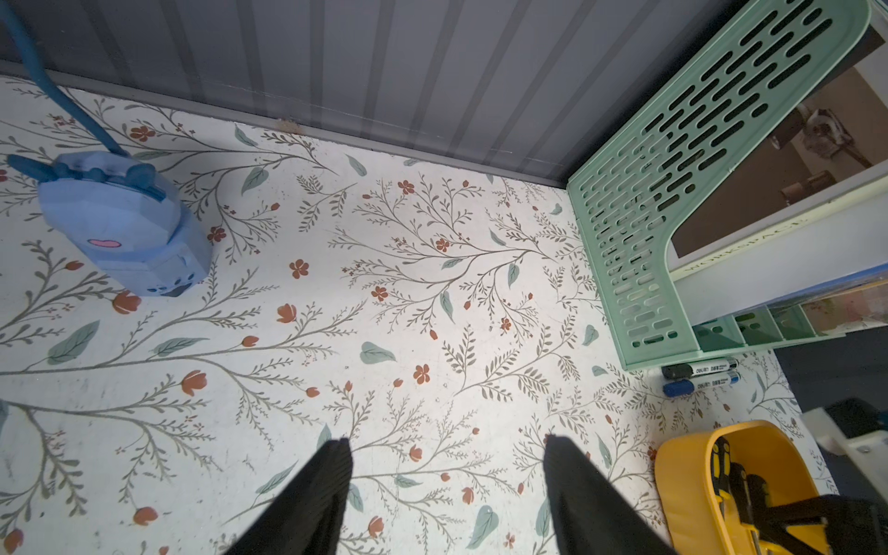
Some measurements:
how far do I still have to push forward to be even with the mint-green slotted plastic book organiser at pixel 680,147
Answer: Approximately 27.2 centimetres.
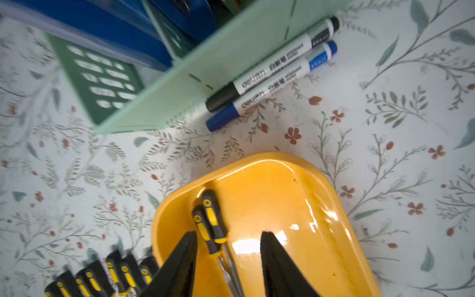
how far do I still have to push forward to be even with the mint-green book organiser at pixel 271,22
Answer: Approximately 7.4 centimetres.
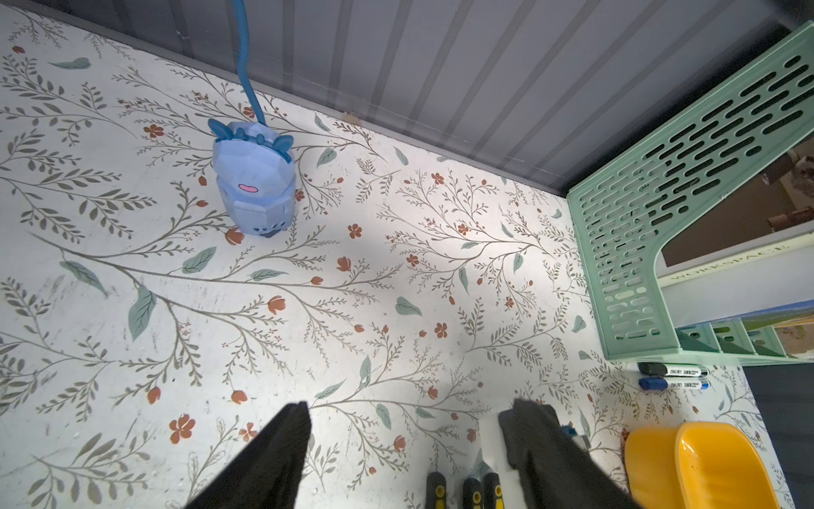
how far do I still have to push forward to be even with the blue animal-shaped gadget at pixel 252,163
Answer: Approximately 14.6 centimetres.
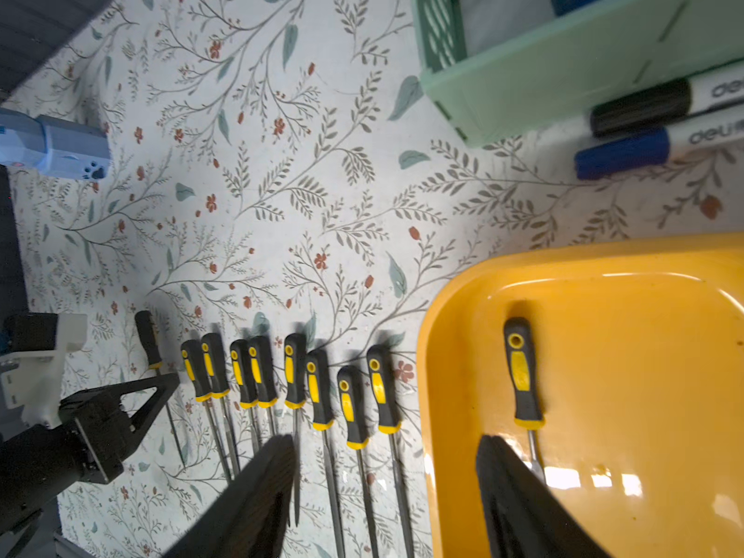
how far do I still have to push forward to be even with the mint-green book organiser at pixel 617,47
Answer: Approximately 8.0 centimetres.
